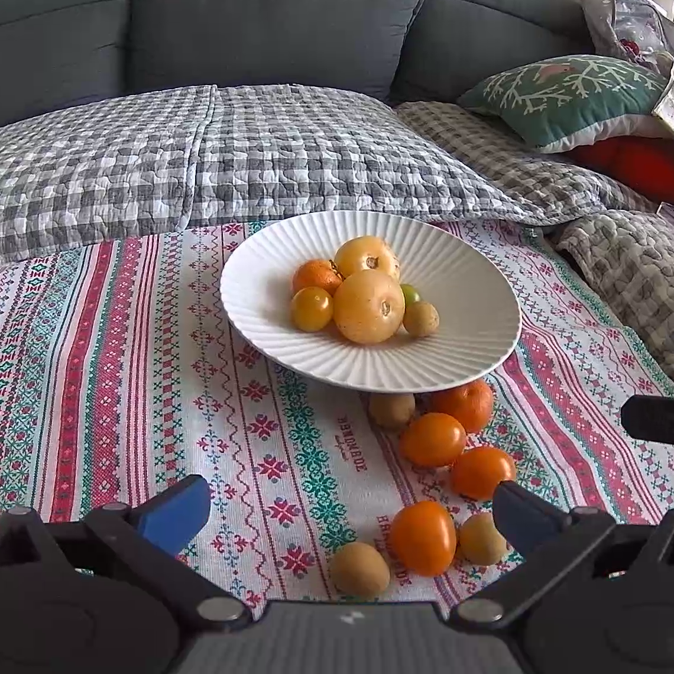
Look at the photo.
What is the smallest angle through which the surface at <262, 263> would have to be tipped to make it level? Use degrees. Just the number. 26
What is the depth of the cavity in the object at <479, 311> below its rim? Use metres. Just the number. 0.03
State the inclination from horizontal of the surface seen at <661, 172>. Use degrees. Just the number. 73
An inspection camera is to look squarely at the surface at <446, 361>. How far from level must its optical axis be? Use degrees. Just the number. 61
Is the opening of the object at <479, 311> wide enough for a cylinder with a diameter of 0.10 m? Yes
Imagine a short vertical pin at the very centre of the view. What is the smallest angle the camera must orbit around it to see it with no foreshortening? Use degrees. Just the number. 43
